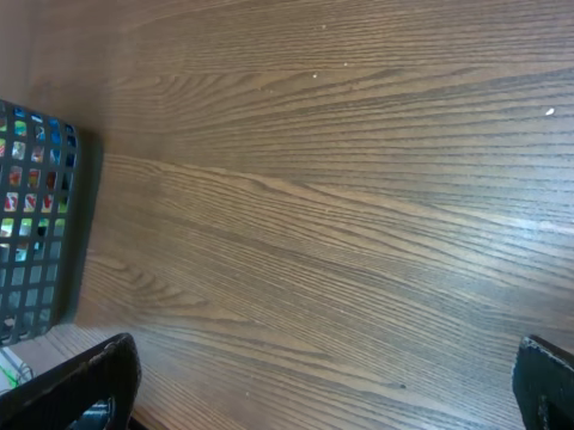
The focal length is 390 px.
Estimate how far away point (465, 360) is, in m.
0.316
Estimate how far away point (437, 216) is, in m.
0.335
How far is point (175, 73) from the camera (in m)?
0.547
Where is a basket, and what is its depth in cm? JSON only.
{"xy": [23, 160], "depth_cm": 53.7}
